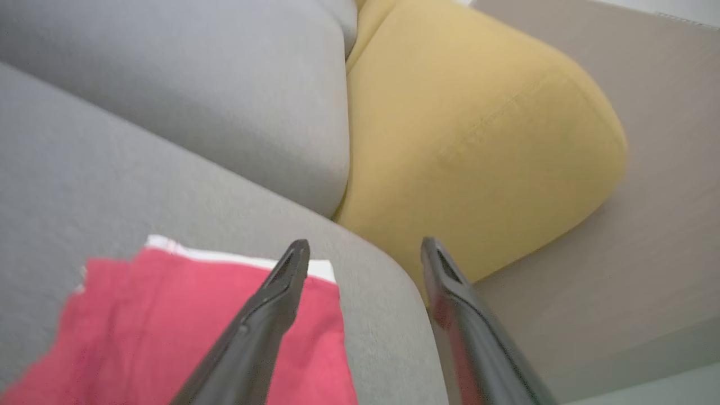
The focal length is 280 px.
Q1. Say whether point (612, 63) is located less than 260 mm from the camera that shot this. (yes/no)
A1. no

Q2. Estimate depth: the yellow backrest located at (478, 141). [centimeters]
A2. 35.9

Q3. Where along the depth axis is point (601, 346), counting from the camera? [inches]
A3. 15.0

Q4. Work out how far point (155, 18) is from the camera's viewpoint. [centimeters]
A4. 40.1

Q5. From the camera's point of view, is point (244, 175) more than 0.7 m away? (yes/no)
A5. no

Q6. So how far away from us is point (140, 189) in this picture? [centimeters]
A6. 22.2

